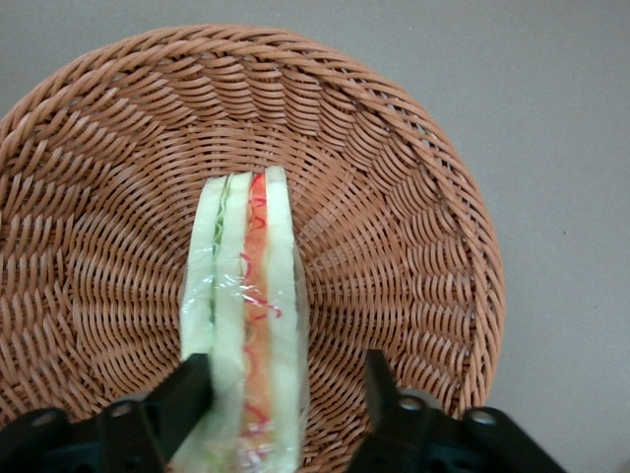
In the wrist view, how should the gripper be shifted to sit in line with the sandwich @ (247, 326)? (Unit: cm)
Answer: Left: 1.7 centimetres; up: 1.7 centimetres.
Relative to my fingertips, how far to the side is the reddish-brown wicker basket @ (90, 196)?
A: left: 12.6 centimetres B: right: 12.6 centimetres
Answer: A: left: 12.6 centimetres
how far forward along the tool axis is the reddish-brown wicker basket @ (90, 196) relative to the finger tips
A: 8.0 centimetres B: 5.6 centimetres
Answer: A: 8.0 centimetres
